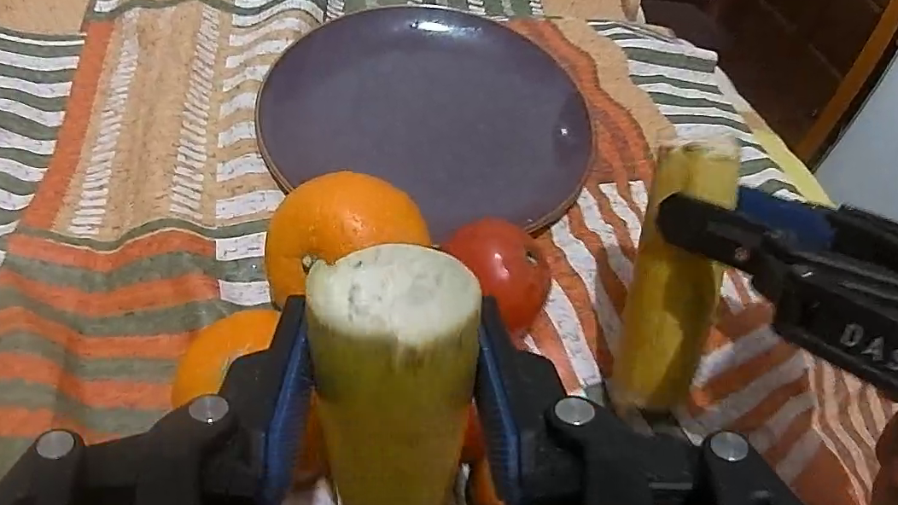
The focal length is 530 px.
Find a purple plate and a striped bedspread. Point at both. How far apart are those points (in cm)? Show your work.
Purple plate: pixel (425, 113), depth ~ 31.2 cm
Striped bedspread: pixel (51, 174), depth ~ 25.6 cm
Gap across the image ~ 21.9 cm
Depth gap = 31.2 - 25.6 = 5.6 cm
Total distance = sqrt(gap across the image**2 + depth gap**2) = sqrt(21.9**2 + 5.6**2) = 22.6 cm
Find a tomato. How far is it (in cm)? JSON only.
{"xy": [499, 274], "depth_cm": 19.5}
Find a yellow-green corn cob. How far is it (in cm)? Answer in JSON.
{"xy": [390, 395], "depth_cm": 9.4}
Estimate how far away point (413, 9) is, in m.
0.356
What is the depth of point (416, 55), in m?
0.341
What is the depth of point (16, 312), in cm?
17.8
